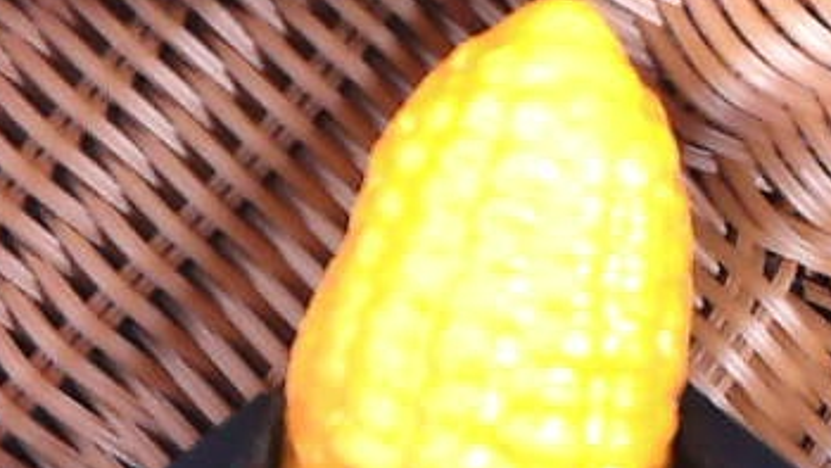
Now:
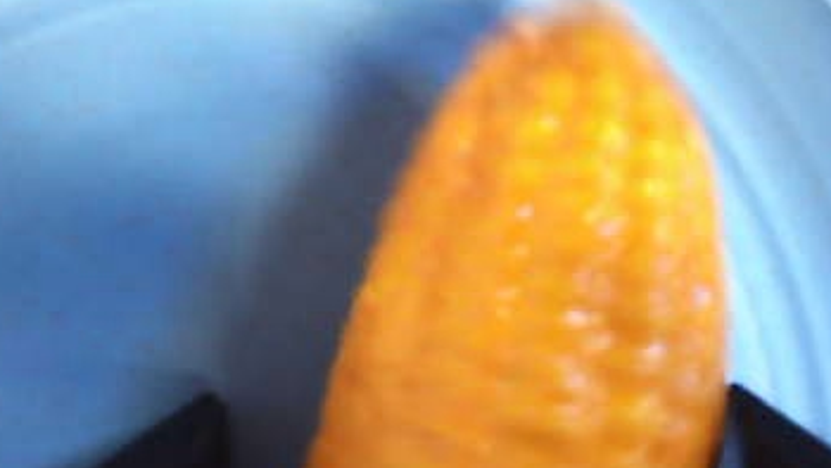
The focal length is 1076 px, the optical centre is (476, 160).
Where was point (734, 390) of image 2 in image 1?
on the gripper
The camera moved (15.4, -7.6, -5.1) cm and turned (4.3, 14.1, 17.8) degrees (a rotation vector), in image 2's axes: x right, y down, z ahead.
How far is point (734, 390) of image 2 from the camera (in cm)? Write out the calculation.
Same point in image 1: it moves with the camera, so can't triangulate
Depth ≈ 11.8 cm
